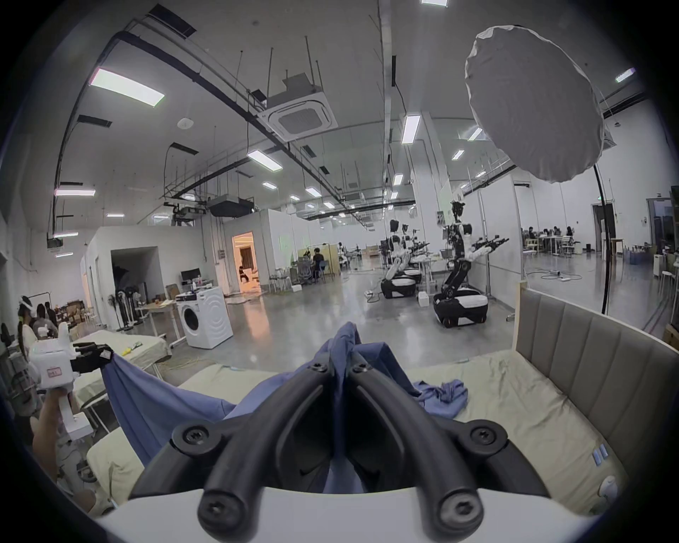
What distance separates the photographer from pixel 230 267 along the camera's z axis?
7.611m

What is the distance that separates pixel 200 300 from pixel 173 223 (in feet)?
19.862

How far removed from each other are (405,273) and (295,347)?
2.993 metres

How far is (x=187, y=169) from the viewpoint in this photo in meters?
5.613

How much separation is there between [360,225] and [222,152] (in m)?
6.055

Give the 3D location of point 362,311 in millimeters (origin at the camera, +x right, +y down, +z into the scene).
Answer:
(427, 721, 3608)

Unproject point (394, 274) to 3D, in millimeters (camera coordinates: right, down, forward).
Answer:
(1172, 43, 4141)

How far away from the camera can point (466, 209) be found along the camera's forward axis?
3248 millimetres

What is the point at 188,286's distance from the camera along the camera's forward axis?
6266 millimetres

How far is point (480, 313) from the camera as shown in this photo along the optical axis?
2.073m

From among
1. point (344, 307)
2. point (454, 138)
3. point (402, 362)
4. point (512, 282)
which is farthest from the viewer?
point (454, 138)

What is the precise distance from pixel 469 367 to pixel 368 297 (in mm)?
3516

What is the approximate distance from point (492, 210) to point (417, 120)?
7.559 ft

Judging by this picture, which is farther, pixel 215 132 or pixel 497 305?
pixel 215 132

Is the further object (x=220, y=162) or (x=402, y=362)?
(x=220, y=162)

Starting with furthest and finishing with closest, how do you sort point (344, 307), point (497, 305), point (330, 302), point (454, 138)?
point (454, 138) > point (330, 302) > point (344, 307) > point (497, 305)

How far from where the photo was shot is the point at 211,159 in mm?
5565

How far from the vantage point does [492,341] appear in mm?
1665

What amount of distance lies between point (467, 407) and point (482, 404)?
6.9 cm

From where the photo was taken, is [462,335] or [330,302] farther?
[330,302]

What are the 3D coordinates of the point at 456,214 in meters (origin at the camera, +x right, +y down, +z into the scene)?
(1.496, -0.735, 2.237)

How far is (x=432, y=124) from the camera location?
5.035m

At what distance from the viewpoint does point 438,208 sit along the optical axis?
547.4cm
